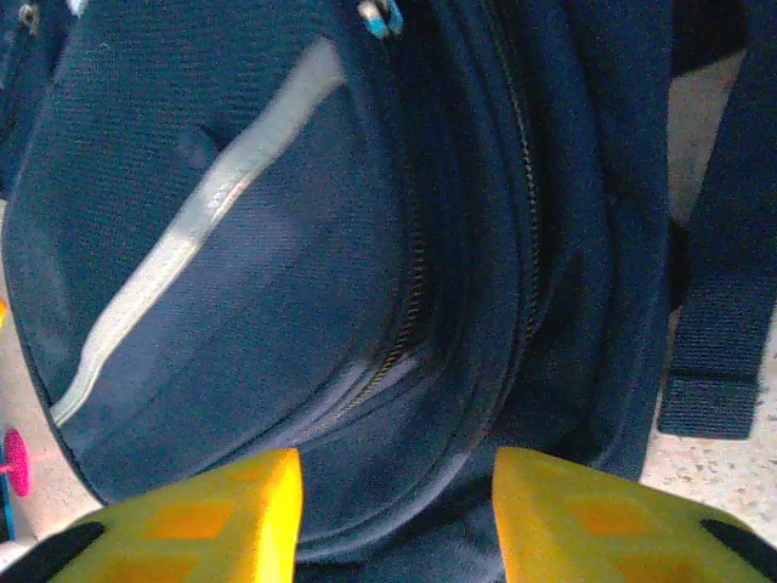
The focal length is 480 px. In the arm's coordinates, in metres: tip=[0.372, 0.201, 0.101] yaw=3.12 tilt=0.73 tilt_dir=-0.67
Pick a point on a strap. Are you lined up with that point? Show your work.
Strap: at (710, 394)
Spot straight below the gripper: (441, 447)
Offset right in the image ≈ 0.049 m
Offset up in the image ≈ 0.005 m
Image right, in the arm's axes = (cos(yaw), sin(yaw)) = (cos(3.12), sin(3.12)) = (-1.000, 0.022)
Image up, in the arm's axes = (-sin(yaw), cos(yaw)) = (-0.022, -1.000)
Move = offset right × image right + offset up × image up = 0.049 × (-1.000, 0.022) + 0.005 × (-0.022, -1.000) = (-0.049, -0.004) m
New position = tip + move = (0.372, 0.201) + (-0.049, -0.004) = (0.323, 0.197) m
Distance to move = √((-0.049)² + (-0.004)²) = 0.049 m
Lined up (within 0.02 m)? 0.049 ≥ 0.02, so no
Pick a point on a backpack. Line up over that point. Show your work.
Backpack: at (227, 188)
Spot straight below the gripper: (441, 447)
Offset right in the image ≈ -0.045 m
Offset up in the image ≈ 0.059 m
Image right, in the arm's axes = (cos(yaw), sin(yaw)) = (cos(3.12), sin(3.12)) = (-1.000, 0.022)
Image up, in the arm's axes = (-sin(yaw), cos(yaw)) = (-0.022, -1.000)
Move = offset right × image right + offset up × image up = -0.045 × (-1.000, 0.022) + 0.059 × (-0.022, -1.000) = (0.044, -0.060) m
New position = tip + move = (0.372, 0.201) + (0.044, -0.060) = (0.416, 0.141) m
Distance to move = √(0.044² + (-0.060)²) = 0.074 m
Lined up already (within 0.02 m)? 0.074 ≥ 0.02, so no
